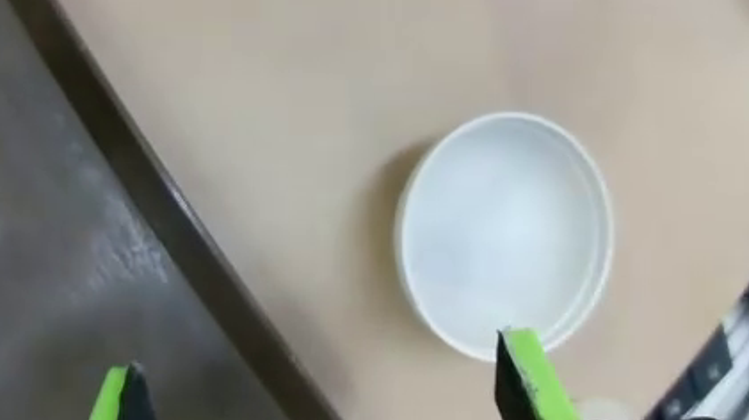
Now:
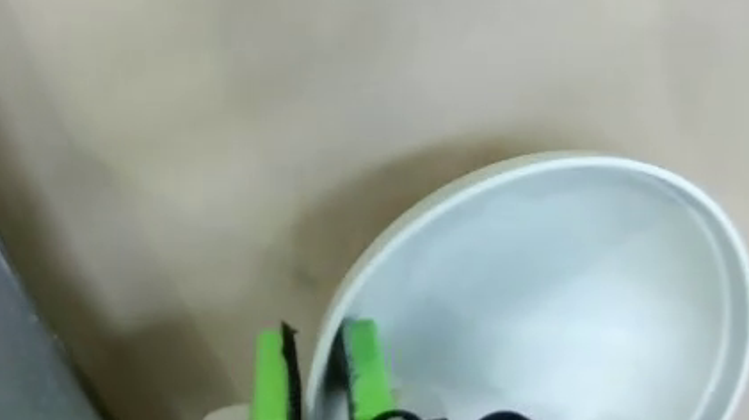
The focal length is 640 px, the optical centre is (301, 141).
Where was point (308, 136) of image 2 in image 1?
[322, 118]
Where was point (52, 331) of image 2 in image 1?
[181, 273]
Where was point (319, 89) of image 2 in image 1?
[323, 92]
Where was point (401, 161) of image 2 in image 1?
[372, 125]
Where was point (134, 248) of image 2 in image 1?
[231, 202]
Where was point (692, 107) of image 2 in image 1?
[519, 75]
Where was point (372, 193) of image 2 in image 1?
[361, 146]
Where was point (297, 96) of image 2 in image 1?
[313, 97]
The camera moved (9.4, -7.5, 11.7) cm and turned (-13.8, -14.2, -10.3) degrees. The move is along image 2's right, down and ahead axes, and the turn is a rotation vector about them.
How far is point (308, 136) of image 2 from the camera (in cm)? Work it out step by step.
In image 1: (322, 118)
Lens distortion: small
With the camera's turn undone = (322, 118) rotated by (13.8, 14.2, 10.3) degrees = (508, -25)
Shift in x = 508 - 308 = 200 px
Pixels from centre = 508 - 301 = 207 px
Depth = (focal length · move right - pixels from centre · move ahead) / shift = (640 · 9.4 - 207 · 11.7) / 200 = (6016 - 2421.9) / 200 = 3594.1 / 200 = 18.0 cm
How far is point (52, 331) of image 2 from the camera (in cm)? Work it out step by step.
In image 1: (181, 273)
Lens distortion: too large to triangulate
Estimated depth ≈ 18.8 cm
